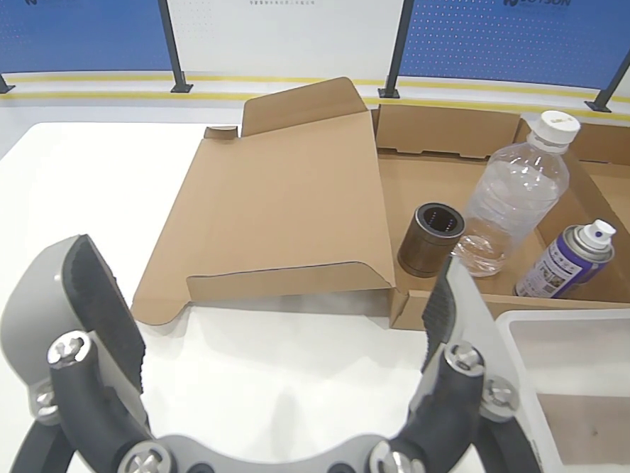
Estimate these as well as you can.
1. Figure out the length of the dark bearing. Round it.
3 inches
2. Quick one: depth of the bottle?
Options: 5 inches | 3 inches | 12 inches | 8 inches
12 inches
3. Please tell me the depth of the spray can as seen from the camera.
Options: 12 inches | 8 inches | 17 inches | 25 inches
12 inches
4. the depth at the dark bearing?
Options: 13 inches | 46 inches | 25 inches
13 inches
